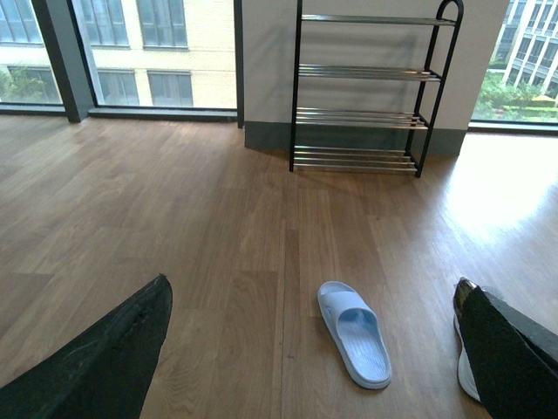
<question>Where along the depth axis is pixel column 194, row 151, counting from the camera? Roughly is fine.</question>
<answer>58 inches</answer>
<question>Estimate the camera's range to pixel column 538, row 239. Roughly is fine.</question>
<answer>38 inches</answer>
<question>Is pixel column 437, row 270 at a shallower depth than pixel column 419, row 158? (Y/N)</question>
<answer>Y</answer>
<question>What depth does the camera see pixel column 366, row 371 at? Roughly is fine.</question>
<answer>24 inches</answer>
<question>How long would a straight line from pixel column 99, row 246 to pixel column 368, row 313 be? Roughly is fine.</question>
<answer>27 inches</answer>
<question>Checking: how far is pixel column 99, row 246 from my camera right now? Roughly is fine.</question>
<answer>36 inches</answer>
